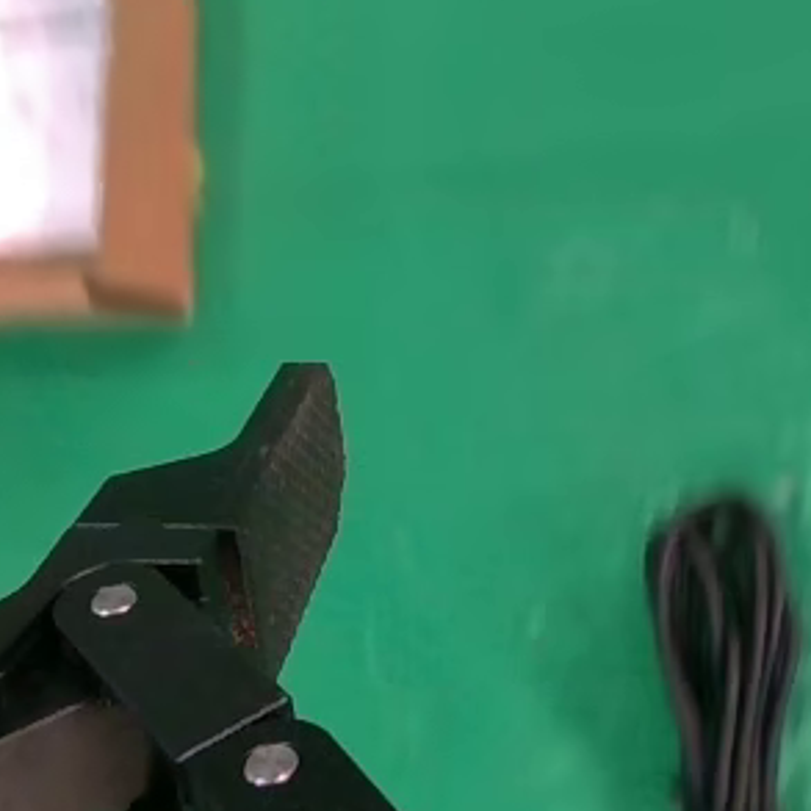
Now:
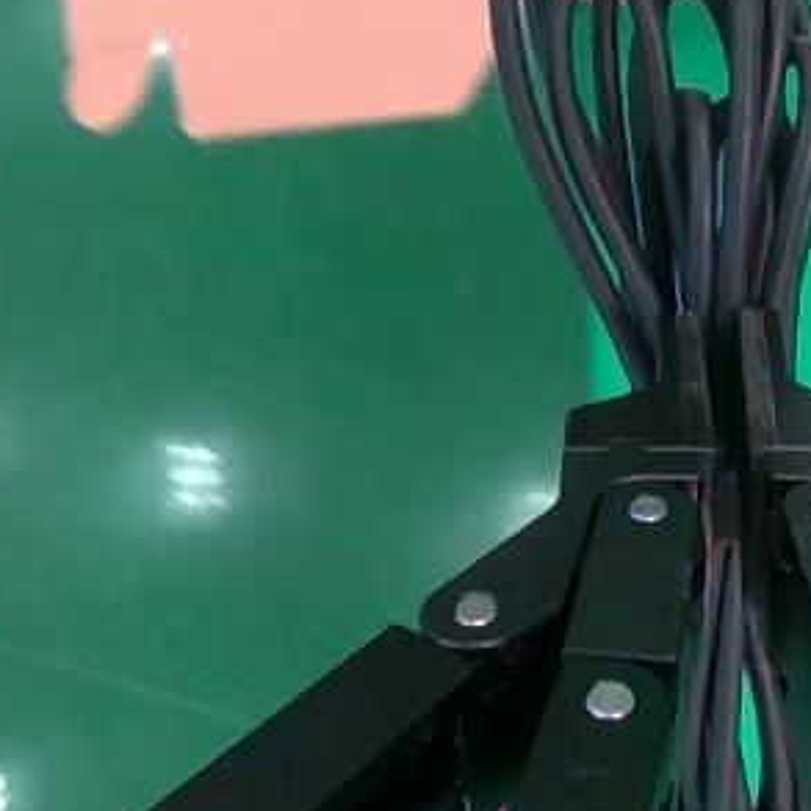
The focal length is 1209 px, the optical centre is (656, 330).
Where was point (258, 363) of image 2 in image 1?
out of view
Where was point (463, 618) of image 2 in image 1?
on the gripper
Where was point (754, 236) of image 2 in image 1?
moved
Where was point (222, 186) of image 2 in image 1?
out of view
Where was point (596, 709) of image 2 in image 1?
on the gripper
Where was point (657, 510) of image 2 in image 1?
on the gripper
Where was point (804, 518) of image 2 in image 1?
on the gripper
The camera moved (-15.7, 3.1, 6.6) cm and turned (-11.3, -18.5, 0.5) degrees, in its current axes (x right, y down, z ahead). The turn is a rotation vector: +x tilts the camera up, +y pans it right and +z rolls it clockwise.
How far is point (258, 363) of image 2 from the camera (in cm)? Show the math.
Match in image 1: out of view, so can't triangulate
Depth by eye ≈ 48.3 cm
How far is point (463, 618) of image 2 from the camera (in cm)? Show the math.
Match in image 1: it moves with the camera, so can't triangulate
Depth by eye ≈ 10.6 cm
